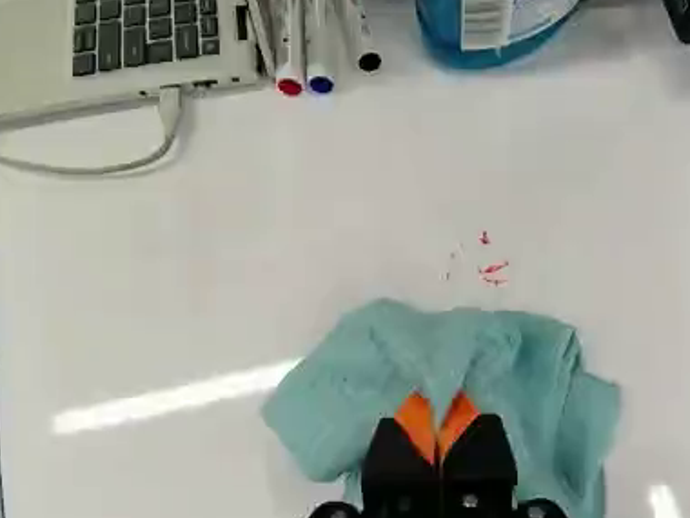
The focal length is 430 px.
depth margin the laptop seen at (24, 31) over the towel seen at (342, 393) - 0.195 metres
the towel seen at (342, 393) to the counter seen at (206, 273) straight line - 0.150 metres
deeper object, the spot at pixel (324, 515) vs the counter seen at (206, 273) - the counter seen at (206, 273)
the spot at pixel (296, 124) depth estimate - 0.334 metres
the spot at pixel (400, 217) camera range - 0.295 metres
camera-to-spot at pixel (184, 373) distance - 0.287 metres
